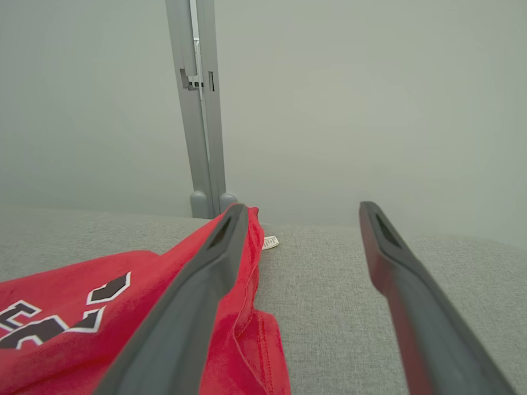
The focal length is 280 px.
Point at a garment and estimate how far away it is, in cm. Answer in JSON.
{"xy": [42, 303], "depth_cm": 20.8}
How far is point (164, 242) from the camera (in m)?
0.312
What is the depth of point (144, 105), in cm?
54.7
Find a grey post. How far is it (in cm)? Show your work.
Pixel: (196, 99)
Endpoints: (179, 103), (219, 98)
Size in the image = √((219 − 179)² + (103 − 98)²) = 40 px
Physical size ≈ 8.0 cm
Depth = focal length × physical size ÷ size in the image = 280 × 8.0 ÷ 40 = 56.0 cm
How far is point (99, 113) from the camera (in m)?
0.560
